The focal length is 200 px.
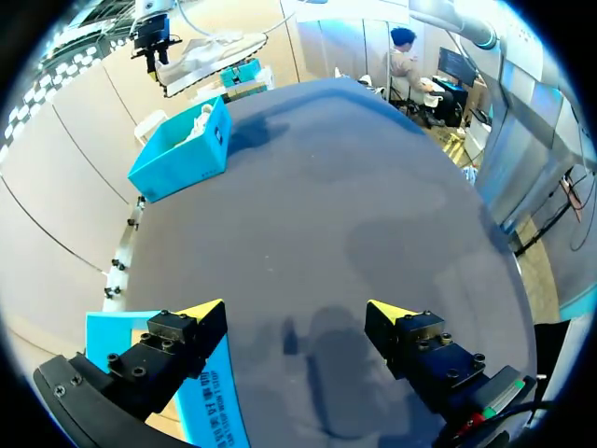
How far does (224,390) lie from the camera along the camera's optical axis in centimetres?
21.1

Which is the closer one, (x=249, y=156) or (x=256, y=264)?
(x=256, y=264)

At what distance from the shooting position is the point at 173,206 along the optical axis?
0.495 metres

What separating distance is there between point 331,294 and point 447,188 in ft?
1.232

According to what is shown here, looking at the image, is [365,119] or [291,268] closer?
[291,268]

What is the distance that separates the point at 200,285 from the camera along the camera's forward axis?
353 mm

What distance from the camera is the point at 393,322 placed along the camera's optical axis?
0.076 meters

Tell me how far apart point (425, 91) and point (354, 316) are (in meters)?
2.173

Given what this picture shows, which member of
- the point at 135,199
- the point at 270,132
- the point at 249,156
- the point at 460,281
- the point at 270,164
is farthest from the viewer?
the point at 135,199

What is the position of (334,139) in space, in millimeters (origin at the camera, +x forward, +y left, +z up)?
(518, -108, 256)

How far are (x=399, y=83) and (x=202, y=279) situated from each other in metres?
2.299

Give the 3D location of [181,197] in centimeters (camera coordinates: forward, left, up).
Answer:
(51.1, 34.2, 9.4)

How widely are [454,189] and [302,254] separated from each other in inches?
15.90

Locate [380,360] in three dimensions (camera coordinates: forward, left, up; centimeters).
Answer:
(23.3, -12.8, -20.2)

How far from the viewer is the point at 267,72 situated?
142.9cm

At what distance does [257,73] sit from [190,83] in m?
1.496

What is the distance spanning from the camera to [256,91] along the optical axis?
164.4 centimetres

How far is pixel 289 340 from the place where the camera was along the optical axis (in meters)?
0.278

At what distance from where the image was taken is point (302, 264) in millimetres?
343

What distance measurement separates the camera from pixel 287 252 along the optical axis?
14.15 inches

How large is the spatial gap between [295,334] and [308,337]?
0.84 inches

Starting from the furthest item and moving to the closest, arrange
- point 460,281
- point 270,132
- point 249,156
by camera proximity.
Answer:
point 270,132 → point 249,156 → point 460,281
